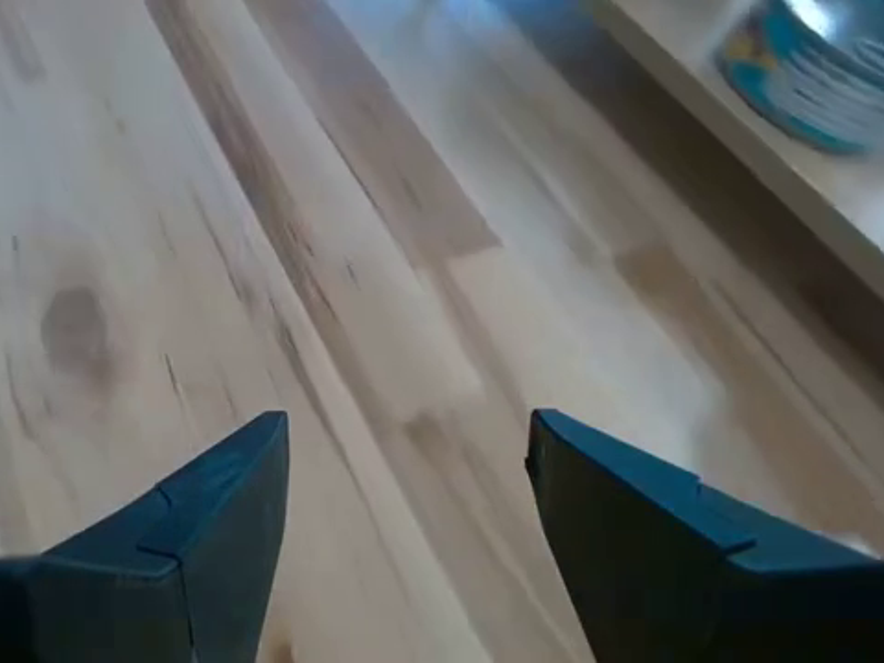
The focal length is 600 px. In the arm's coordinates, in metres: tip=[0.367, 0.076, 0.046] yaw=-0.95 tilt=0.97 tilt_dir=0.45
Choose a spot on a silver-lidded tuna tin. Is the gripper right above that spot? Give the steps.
Silver-lidded tuna tin: pixel (831, 61)
Going straight down, the gripper lands at: (348, 527)
Gap right in the picture ≈ 0.173 m
Gap up in the picture ≈ 0.171 m
Picture right, in the arm's axes = (cos(yaw), sin(yaw)) = (cos(-0.95), sin(-0.95)) = (0.582, -0.813)
Picture up, in the arm's axes = (-sin(yaw), cos(yaw)) = (0.813, 0.582)
Move = gap right · picture right + gap up · picture up = 0.173 · (0.582, -0.813) + 0.171 · (0.813, 0.582) = (0.240, -0.041) m
New position = tip + move = (0.367, 0.076) + (0.240, -0.041) = (0.607, 0.035) m
Length of the move = √(0.240² + (-0.041)²) = 0.243 m
Lined up (within 0.02 m)? 0.243 ≥ 0.02, so no
